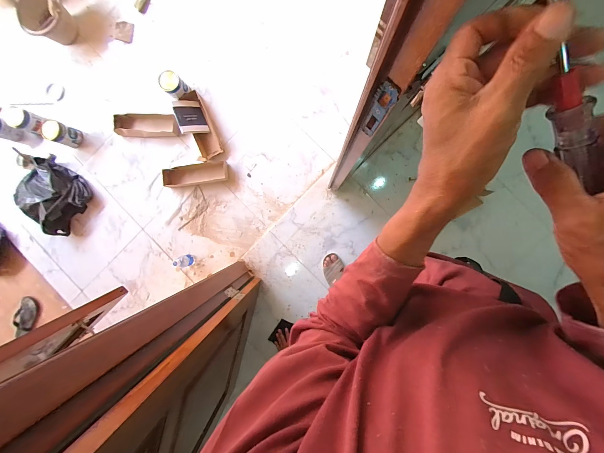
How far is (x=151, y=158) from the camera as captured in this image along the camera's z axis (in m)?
1.492

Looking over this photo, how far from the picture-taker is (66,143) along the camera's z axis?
4.701 ft

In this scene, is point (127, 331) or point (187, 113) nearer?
point (127, 331)

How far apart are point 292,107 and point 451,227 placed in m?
1.050

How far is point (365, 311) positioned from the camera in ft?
0.942

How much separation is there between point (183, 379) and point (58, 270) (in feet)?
4.977

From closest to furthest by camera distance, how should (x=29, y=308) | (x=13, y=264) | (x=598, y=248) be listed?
(x=598, y=248), (x=13, y=264), (x=29, y=308)

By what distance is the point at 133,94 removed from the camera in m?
1.453

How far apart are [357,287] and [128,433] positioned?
0.462 m

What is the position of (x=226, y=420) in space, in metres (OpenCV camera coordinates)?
(-0.059, 0.152, 0.207)

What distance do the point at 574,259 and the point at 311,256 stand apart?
1195mm

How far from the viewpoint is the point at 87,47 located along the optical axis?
1.488 meters

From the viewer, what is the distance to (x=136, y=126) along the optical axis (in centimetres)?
147.8

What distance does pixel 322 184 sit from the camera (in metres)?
1.379

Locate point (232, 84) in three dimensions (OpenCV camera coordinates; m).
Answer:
(-0.376, -0.770, 1.410)

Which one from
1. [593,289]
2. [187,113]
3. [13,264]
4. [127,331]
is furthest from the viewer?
[13,264]

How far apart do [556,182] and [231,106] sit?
145.1cm

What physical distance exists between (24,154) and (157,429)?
66.20 inches

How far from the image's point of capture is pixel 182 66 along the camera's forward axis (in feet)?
4.736

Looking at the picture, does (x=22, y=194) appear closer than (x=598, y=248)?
No

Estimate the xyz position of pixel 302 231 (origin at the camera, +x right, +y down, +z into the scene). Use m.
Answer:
(0.000, 0.024, 1.400)

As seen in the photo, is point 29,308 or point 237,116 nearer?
point 237,116

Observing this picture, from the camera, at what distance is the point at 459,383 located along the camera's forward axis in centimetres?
20.2
